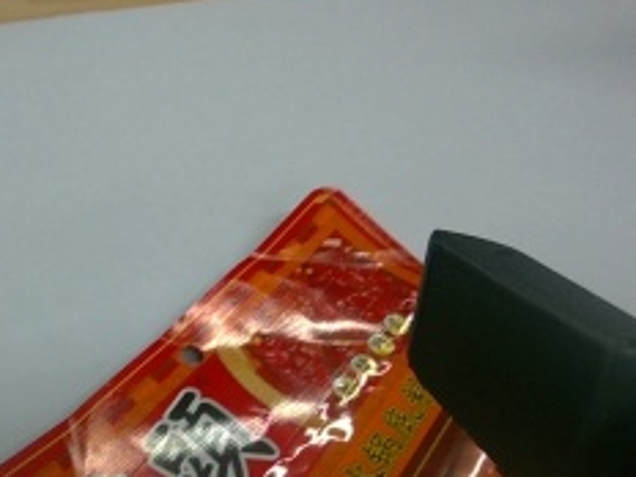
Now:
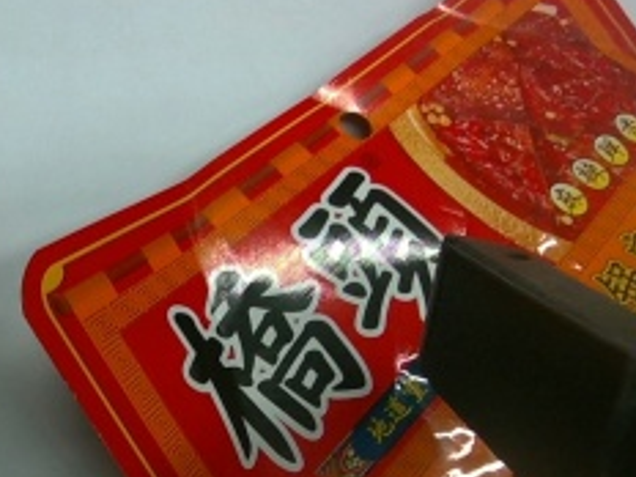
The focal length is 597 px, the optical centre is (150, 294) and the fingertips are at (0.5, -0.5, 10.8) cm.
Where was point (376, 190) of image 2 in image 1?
[204, 403]
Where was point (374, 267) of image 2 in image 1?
[200, 462]
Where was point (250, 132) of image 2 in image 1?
[115, 374]
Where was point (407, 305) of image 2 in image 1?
out of view
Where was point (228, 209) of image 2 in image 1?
[97, 435]
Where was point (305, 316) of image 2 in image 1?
out of view
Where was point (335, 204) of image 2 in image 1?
[174, 418]
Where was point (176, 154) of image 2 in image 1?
[59, 400]
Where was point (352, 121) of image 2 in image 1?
[189, 352]
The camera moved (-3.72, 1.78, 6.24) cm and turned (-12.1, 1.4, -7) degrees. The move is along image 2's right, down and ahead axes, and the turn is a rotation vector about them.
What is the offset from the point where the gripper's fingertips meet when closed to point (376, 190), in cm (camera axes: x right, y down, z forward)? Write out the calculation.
In image 1: (204, 403)
Lens distortion: small
Corrected for the turn = (204, 403) rotated by (12.1, -1.4, 7) degrees = (183, 281)
Disparity in x = 183 - 376 = -193 px
Pixels from centre = 183 - 150 = 33 px
Depth = (focal length * move right - pixels from centre * move ahead) / disparity = (597 * (-3.72) - 33 * 6.24) / (-193) = (-2220.84 - 205.92) / (-193) = -2426.76 / (-193) = 12.6 cm
Right of the camera = (x - centre x) * depth / focal length = (376 - 150) * 12.6 / 597 = 4.8 cm
Down from the camera = (y - centre y) * depth / focal length = (190 - 294) * 12.6 / 597 = -2.2 cm
From the fingertips = (right, down, depth) - fingertips = (4.8, -2.2, 12.6) - (0.5, -0.5, 10.8) = (4.3, -1.7, 1.8) cm
Between the fingers? no
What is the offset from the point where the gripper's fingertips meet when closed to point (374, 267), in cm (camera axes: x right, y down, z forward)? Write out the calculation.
In image 1: (200, 462)
Lens distortion: small
Corrected for the turn = (200, 462) rotated by (12.1, -1.4, 7) degrees = (171, 336)
Disparity in x = 171 - 374 = -203 px
Pixels from centre = 171 - 150 = 21 px
Depth = (focal length * move right - pixels from centre * move ahead) / disparity = (597 * (-3.72) - 21 * 6.24) / (-203) = (-2220.84 - 131.04) / (-203) = -2351.88 / (-203) = 11.6 cm
Right of the camera = (x - centre x) * depth / focal length = (374 - 150) * 11.6 / 597 = 4.4 cm
Down from the camera = (y - centre y) * depth / focal length = (267 - 294) * 11.6 / 597 = -0.5 cm
From the fingertips = (right, down, depth) - fingertips = (4.4, -0.5, 11.6) - (0.5, -0.5, 10.8) = (3.9, 0.0, 0.8) cm
Between the fingers? maybe
